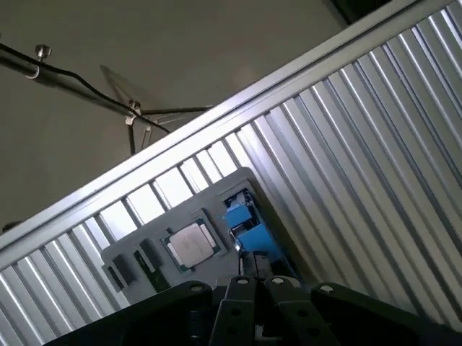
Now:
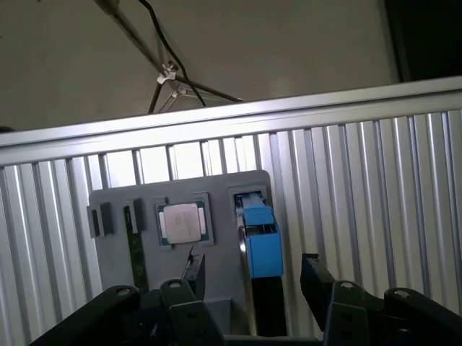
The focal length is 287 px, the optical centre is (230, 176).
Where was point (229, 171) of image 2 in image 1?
[213, 181]
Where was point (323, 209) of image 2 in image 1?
[312, 178]
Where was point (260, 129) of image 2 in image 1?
[225, 132]
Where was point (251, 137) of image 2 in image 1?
[220, 142]
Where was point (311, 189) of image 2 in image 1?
[294, 165]
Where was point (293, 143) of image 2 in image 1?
[260, 131]
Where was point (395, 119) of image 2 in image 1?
[342, 69]
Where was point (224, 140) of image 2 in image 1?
[198, 155]
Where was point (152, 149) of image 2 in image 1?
[138, 191]
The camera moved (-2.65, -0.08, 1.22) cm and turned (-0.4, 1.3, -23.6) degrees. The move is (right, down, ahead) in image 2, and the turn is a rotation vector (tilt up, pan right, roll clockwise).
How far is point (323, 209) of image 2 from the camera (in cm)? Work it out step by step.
In image 1: (312, 178)
Lens distortion: small
Without the rotation = (312, 178) rotated by (0.4, -1.3, 23.6) degrees = (298, 207)
Disparity in x = 298 - 323 = -25 px
Pixels from centre = 298 - 230 = 68 px
Depth = (focal length * move right - pixels from centre * move ahead) / disparity = (287 * (-2.65) - 68 * 1.22) / (-25) = (-760.55 - 82.96) / (-25) = -843.51 / (-25) = 33.7 cm
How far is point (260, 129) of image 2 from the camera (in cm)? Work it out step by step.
In image 1: (225, 132)
Lens distortion: small
Without the rotation = (225, 132) rotated by (0.4, -1.3, 23.6) degrees = (237, 130)
Disparity in x = 237 - 260 = -23 px
Pixels from centre = 237 - 230 = 7 px
Depth = (focal length * move right - pixels from centre * move ahead) / disparity = (287 * (-2.65) - 7 * 1.22) / (-23) = (-760.55 - 8.54) / (-23) = -769.09 / (-23) = 33.4 cm
